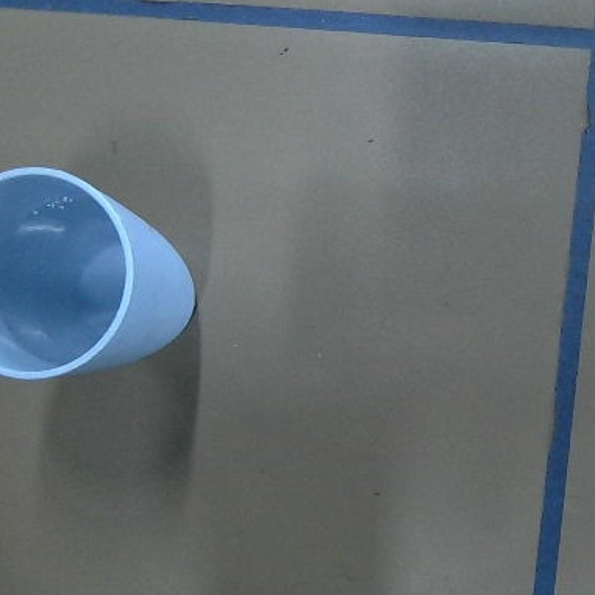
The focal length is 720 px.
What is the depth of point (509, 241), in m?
0.356
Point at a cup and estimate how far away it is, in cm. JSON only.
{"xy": [55, 283], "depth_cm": 33.3}
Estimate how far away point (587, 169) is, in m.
0.354
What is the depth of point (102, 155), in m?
0.374
